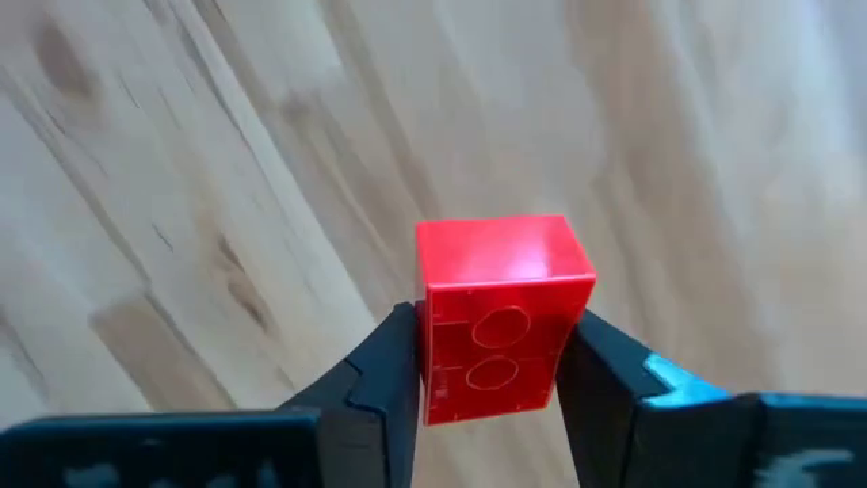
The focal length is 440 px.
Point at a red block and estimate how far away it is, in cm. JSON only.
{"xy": [501, 326], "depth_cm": 8.5}
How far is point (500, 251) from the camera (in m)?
0.084
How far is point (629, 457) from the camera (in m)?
0.064
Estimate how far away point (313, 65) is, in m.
0.186
